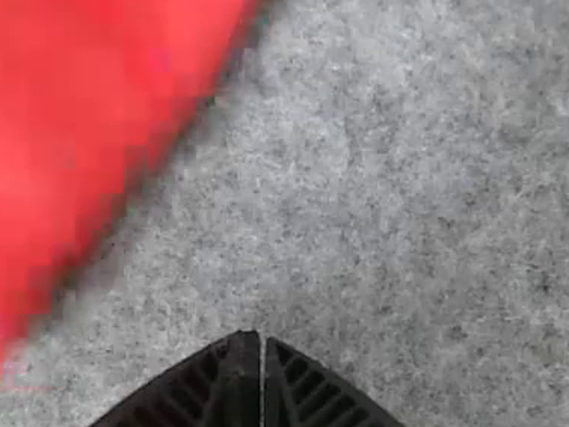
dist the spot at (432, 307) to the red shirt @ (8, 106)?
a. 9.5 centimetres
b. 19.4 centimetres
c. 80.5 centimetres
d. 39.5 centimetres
a
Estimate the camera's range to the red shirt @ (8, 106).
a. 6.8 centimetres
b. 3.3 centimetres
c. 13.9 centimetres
c
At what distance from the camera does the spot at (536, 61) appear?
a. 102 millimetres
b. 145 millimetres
b
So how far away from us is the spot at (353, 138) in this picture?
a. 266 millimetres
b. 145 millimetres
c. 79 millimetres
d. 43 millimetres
b
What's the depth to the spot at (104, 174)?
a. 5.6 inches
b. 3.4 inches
a
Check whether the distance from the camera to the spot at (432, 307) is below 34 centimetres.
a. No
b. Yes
b
